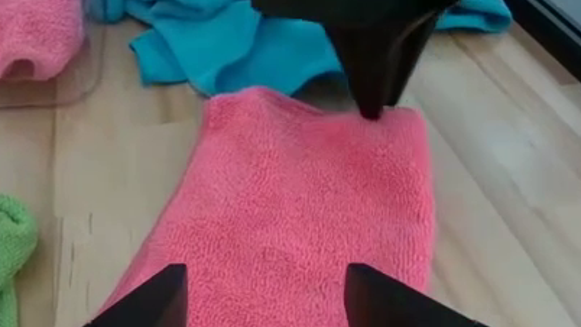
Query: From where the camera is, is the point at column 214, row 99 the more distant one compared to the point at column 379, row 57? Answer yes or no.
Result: Yes
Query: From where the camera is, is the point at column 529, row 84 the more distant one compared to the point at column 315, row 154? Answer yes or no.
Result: Yes
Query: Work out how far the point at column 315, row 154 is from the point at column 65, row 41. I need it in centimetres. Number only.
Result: 18.6
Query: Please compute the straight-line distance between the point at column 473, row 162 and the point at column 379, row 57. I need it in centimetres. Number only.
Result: 10.5
